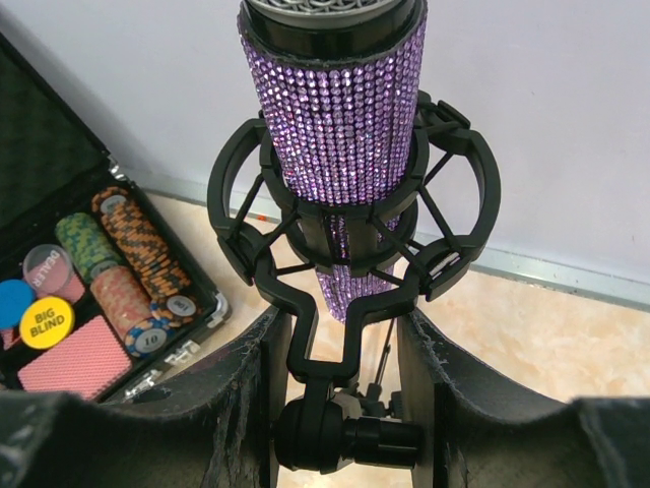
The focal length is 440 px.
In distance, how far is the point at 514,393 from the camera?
0.071 meters

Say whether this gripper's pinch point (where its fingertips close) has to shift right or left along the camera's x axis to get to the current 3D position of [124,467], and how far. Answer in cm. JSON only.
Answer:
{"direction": "left", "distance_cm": 2.7}

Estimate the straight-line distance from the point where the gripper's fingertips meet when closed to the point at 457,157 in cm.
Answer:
24.5

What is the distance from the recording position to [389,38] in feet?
0.279

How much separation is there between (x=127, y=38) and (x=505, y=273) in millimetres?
396

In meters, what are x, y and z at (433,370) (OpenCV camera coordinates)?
(0.021, 0.025, 0.085)

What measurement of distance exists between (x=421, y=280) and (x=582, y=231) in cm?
32.8

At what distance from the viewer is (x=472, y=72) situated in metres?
0.268

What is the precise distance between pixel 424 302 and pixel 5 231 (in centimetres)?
43.4

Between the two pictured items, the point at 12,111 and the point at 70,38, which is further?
the point at 12,111

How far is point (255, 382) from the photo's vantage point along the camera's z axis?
3.37 inches

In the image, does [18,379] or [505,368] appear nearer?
[505,368]

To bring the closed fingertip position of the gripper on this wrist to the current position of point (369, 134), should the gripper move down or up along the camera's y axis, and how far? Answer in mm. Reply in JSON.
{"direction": "up", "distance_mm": 47}

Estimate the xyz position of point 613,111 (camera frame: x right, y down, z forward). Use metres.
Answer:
(0.178, -0.082, 0.256)

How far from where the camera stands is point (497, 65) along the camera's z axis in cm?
25.7

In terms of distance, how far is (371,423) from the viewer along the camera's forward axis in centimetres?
10.5

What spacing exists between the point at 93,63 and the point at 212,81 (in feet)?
0.376

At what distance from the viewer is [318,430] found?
10.3cm

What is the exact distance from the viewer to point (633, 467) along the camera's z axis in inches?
1.17

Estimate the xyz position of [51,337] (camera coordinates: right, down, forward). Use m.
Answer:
(-0.264, 0.090, 0.441)

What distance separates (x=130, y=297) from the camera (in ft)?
1.396

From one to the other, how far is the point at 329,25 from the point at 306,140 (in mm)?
29

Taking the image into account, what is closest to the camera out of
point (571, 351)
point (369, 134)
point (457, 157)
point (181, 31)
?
point (369, 134)

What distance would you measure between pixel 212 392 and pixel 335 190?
6.3 cm

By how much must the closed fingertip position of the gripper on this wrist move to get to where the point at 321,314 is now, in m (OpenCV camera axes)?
(-0.010, 0.049, 0.291)

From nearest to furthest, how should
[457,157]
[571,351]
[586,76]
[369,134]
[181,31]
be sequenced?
1. [369,134]
2. [586,76]
3. [181,31]
4. [457,157]
5. [571,351]

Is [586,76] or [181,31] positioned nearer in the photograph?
[586,76]
